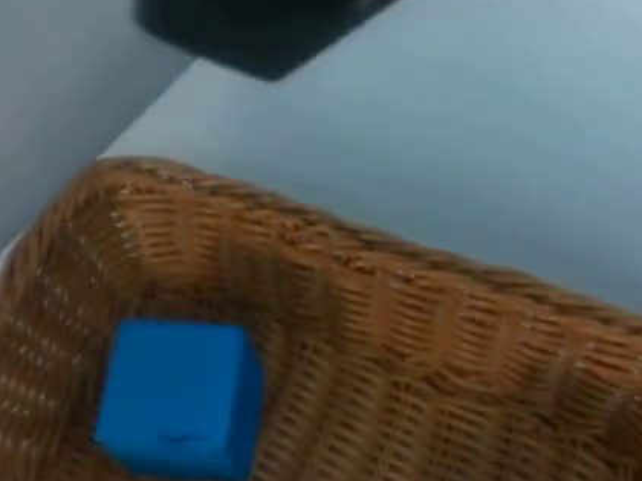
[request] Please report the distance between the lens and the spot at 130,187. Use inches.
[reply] 15.5 inches
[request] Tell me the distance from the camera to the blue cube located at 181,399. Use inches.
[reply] 13.5 inches
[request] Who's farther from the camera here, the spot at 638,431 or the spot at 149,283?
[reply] the spot at 149,283
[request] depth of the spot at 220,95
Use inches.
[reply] 19.3 inches
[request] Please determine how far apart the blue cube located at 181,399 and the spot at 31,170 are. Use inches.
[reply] 7.8 inches
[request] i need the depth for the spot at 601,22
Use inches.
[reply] 19.3 inches
